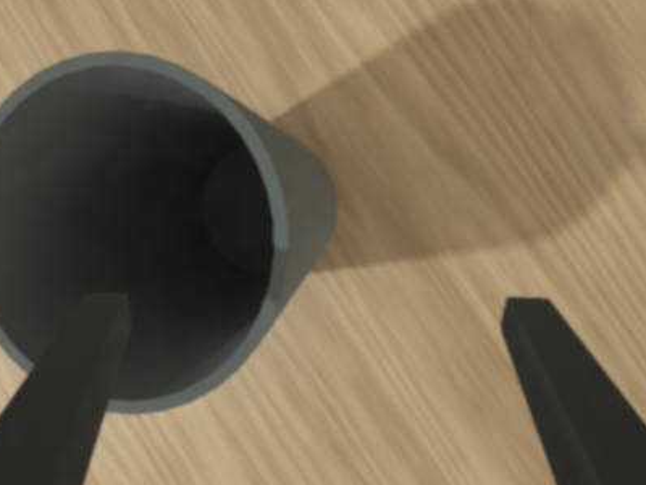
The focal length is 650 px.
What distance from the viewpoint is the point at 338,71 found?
9.33 inches

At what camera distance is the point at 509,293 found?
233 mm

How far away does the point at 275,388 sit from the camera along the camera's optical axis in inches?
10.07

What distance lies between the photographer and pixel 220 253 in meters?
0.250

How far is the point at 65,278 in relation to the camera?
0.571 ft

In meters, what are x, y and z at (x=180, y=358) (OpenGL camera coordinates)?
(-0.037, -0.030, -0.167)

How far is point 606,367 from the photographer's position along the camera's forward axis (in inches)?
8.99

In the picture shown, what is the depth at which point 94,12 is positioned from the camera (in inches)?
10.04

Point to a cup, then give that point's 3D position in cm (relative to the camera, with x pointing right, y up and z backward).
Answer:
[139,220], at (-6.0, 0.7, -21.1)

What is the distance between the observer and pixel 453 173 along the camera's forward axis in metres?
0.232
